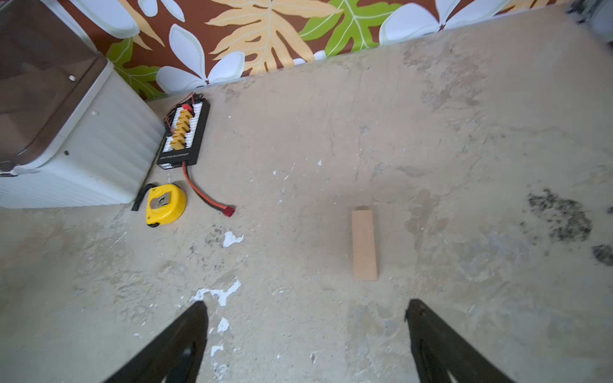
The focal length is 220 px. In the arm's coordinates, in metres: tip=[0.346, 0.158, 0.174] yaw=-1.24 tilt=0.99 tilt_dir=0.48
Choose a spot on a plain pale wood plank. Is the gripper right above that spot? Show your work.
Plain pale wood plank: pixel (362, 228)
Spot straight below the gripper: (338, 315)
Error right in the image: about 0.037 m
Error up in the image: about 0.089 m
Image right, in the arm's axes = (cos(yaw), sin(yaw)) = (cos(-1.24), sin(-1.24)) = (0.325, -0.946)
Image up, in the arm's axes = (-sin(yaw), cos(yaw)) = (0.946, 0.325)
Move = error right * image right + error up * image up = 0.037 * (0.325, -0.946) + 0.089 * (0.946, 0.325) = (0.096, -0.006) m
Target = tip + move = (0.346, 0.158) + (0.096, -0.006) = (0.442, 0.152) m
Length of the move = sqrt(0.096^2 + (-0.006)^2) = 0.096 m
Lined up (within 0.02 m)? 0.096 >= 0.02, so no
